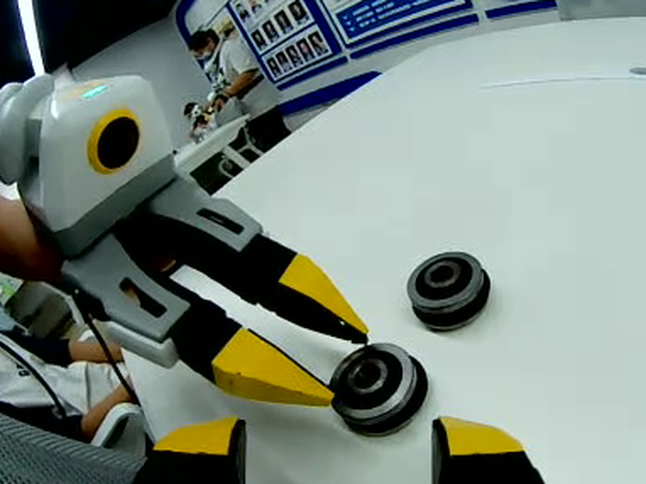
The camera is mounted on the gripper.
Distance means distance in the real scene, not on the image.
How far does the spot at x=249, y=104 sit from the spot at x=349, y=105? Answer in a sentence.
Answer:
The spot at x=249, y=104 lies at a distance from the spot at x=349, y=105 of about 184.0 cm.
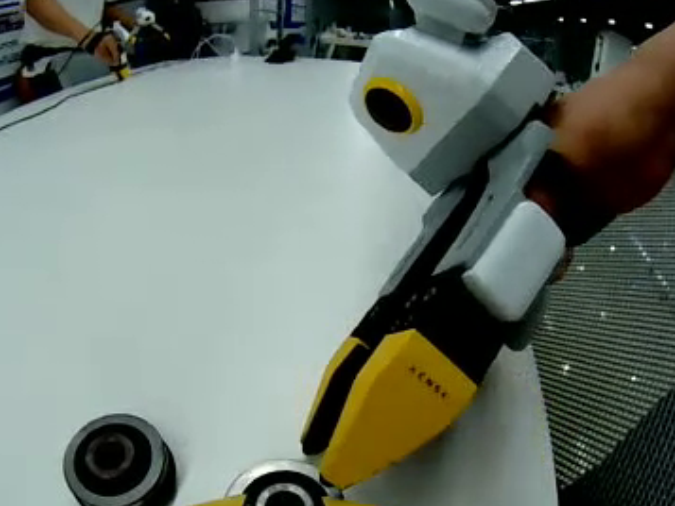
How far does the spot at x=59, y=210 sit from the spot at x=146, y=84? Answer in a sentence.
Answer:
The spot at x=59, y=210 lies at a distance from the spot at x=146, y=84 of about 80.5 cm.
